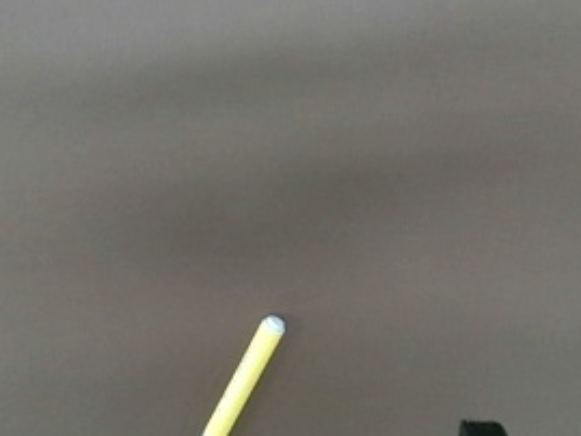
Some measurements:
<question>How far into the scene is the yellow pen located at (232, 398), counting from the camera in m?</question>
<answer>Approx. 0.571 metres.</answer>
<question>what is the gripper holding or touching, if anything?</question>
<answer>I can't see the gripper holding or touching anything, though only a small dark piece that may be part of it shows at the bottom edge.</answer>
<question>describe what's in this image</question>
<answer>A yellow stick-like object with a pale tip comes in from the bottom edge against a plain grey-brown surface, with a small dark object at the bottom right.</answer>
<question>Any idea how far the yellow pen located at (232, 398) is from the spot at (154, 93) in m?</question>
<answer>Approx. 0.210 metres.</answer>
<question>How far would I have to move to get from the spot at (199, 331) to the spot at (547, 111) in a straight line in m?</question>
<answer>Approx. 0.263 metres.</answer>
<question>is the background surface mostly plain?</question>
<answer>Yes, it's a mostly plain surface with soft shading.</answer>
